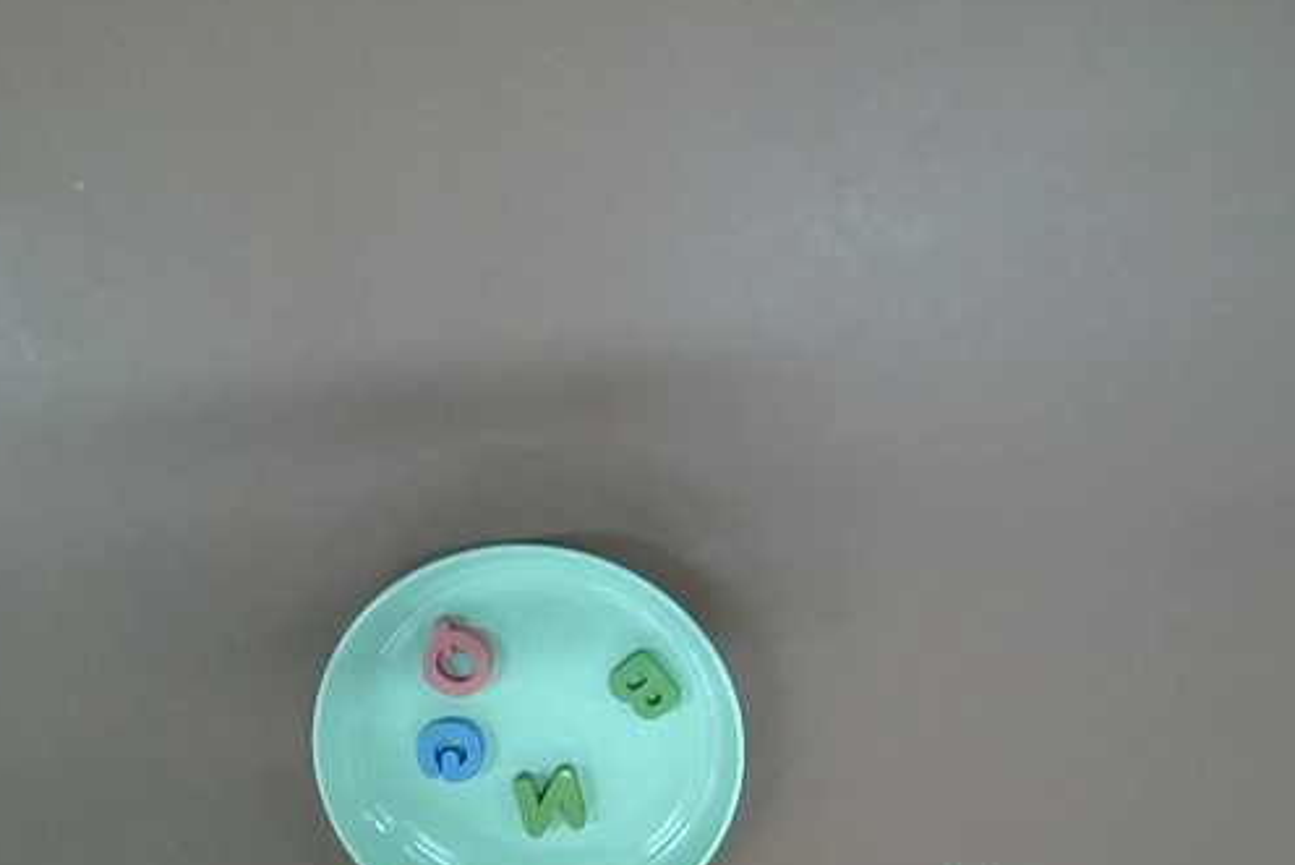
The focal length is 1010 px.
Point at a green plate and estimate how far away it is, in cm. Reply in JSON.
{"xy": [505, 853], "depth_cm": 49.8}
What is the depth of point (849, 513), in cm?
46.9
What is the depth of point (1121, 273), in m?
0.448
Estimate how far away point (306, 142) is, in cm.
43.3
